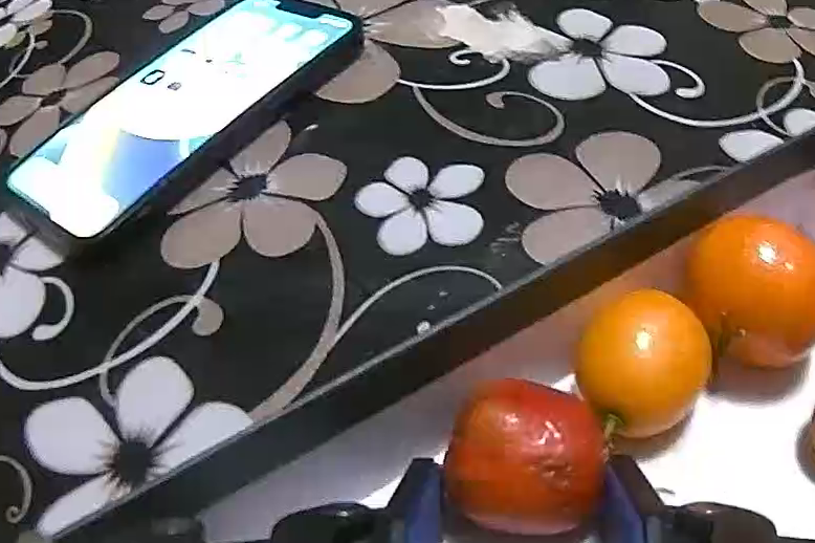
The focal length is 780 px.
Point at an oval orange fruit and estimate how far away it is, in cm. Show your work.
Location: (641, 357)
Opposite edges: (601, 307), (685, 414)
Apparent size = sqrt((685 - 601)^2 + (414 - 307)^2) = 136 px
Real size: about 3.1 cm
Distance = focal length * real size / apparent size = 780 * 3.1 / 136 = 17.8 cm
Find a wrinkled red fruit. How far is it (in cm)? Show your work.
Location: (525, 457)
Opposite edges: (509, 531), (545, 386)
Apparent size = sqrt((545 - 509)^2 + (531 - 386)^2) = 149 px
Real size: about 2.8 cm
Distance = focal length * real size / apparent size = 780 * 2.8 / 149 = 14.7 cm
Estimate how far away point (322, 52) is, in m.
0.29
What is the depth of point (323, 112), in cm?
28.1
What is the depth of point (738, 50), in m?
0.31
